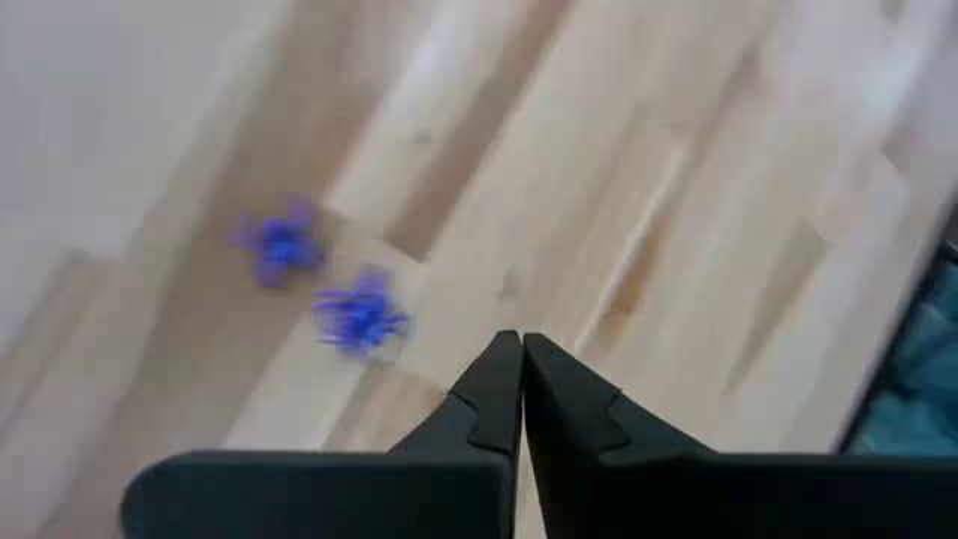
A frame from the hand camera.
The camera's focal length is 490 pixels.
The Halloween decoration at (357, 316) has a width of 1.2 in.
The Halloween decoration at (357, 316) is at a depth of 7.1 in.
